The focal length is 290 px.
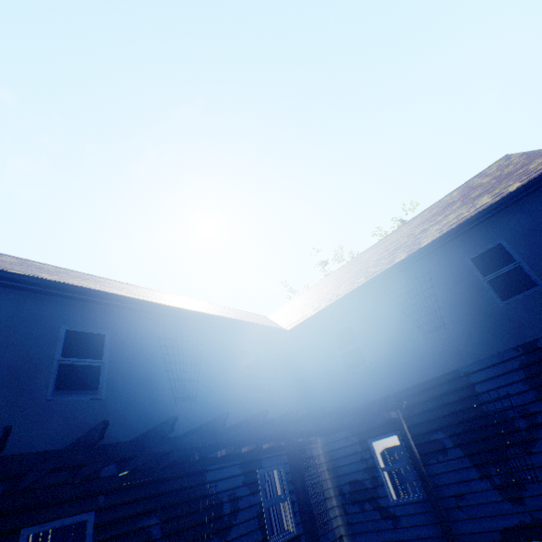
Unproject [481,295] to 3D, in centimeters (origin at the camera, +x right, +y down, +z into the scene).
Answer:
(572, 68, 789)

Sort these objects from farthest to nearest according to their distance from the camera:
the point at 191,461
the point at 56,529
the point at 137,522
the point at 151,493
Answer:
the point at 191,461
the point at 151,493
the point at 137,522
the point at 56,529

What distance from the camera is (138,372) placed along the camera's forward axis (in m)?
7.21

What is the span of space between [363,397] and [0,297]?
9.76m

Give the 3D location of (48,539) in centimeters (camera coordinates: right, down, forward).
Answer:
(-367, 444, 495)

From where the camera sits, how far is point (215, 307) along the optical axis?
14.2 meters

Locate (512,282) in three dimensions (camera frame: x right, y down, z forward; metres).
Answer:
(12.54, 0.64, 15.10)

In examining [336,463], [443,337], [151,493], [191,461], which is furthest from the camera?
[336,463]

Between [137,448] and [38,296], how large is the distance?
16.3ft

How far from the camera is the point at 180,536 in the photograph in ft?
19.7

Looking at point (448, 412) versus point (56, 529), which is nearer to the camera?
point (56, 529)

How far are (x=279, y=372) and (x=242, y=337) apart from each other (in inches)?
74.9

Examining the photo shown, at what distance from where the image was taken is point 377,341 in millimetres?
9556

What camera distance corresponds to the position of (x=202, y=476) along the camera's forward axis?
6.92 meters

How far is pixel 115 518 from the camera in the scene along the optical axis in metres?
5.47

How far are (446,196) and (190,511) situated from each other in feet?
50.7

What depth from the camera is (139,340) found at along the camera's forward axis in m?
7.67

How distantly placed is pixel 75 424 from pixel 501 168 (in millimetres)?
15306

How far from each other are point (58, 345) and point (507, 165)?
15307 millimetres

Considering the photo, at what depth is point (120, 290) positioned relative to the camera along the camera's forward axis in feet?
30.3

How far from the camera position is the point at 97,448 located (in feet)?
10.6

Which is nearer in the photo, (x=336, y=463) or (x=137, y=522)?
(x=137, y=522)

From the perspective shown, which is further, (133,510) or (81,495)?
(133,510)
